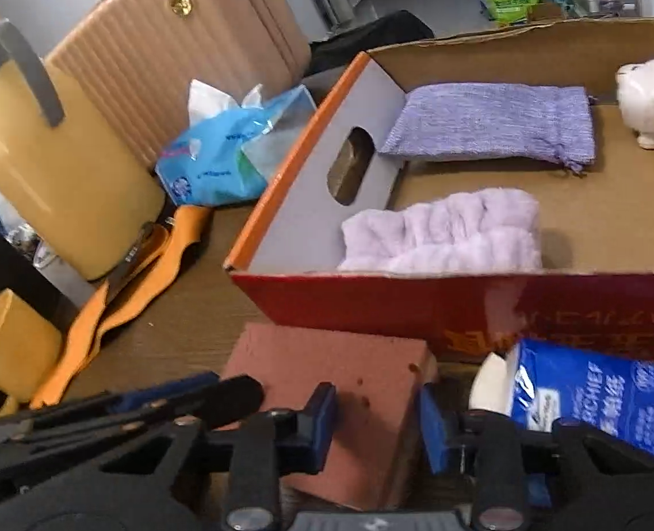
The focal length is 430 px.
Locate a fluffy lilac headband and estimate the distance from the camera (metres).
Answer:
(446, 232), 0.185 metres

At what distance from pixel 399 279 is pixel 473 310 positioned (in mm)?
29

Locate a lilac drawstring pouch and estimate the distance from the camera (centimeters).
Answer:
(492, 123), 24.2 centimeters

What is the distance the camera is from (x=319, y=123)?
0.807 ft

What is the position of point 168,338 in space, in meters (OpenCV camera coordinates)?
(-0.116, 0.051, 0.294)

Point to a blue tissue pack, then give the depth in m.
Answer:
[607, 401], 0.106 m

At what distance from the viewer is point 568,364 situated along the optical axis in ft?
0.379

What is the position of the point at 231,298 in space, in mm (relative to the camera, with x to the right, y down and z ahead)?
(-66, 22, 289)

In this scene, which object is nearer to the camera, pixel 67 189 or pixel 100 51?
pixel 67 189

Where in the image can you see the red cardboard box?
(578, 315)

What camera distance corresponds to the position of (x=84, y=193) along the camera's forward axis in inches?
14.60

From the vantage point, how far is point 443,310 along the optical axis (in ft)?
0.486

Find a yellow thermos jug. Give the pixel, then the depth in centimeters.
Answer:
(49, 166), 33.9 centimeters

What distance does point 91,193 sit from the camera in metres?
0.376

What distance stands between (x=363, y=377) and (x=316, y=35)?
3310mm

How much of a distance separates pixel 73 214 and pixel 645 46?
0.506 meters

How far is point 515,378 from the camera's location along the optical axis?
0.118 m

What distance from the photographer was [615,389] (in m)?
0.108

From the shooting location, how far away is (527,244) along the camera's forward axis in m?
0.162

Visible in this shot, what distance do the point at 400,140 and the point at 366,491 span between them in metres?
0.213

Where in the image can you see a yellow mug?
[9, 356]

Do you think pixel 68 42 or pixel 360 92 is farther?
pixel 68 42

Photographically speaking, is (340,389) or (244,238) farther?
(244,238)
